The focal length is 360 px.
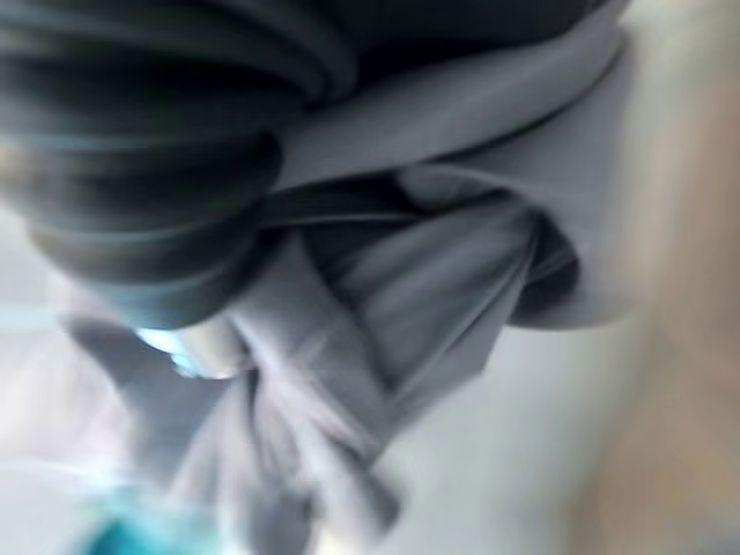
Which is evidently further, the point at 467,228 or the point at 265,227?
the point at 467,228

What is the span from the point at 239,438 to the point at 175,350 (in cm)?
6.2

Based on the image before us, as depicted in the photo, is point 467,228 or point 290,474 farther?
point 290,474

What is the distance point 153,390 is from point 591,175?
0.513ft

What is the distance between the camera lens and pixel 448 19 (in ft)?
0.182

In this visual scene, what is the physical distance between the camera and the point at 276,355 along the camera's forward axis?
0.092 metres

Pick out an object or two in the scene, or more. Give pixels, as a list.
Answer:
- grey cloth (439, 290)

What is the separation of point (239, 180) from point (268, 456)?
0.107 metres

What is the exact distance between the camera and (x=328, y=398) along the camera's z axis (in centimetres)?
10.1

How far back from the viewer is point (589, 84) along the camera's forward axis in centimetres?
7.3

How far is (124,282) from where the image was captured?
6.1 cm

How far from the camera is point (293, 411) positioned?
103mm

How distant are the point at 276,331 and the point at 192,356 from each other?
0.021 m

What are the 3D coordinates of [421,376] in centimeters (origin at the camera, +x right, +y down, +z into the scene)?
(2.3, 2.7, 12.1)

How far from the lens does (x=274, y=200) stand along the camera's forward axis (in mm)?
73

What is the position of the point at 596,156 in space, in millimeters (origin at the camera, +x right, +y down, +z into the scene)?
(57, -32, 85)

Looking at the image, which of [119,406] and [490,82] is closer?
[490,82]

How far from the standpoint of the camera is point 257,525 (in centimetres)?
12.2
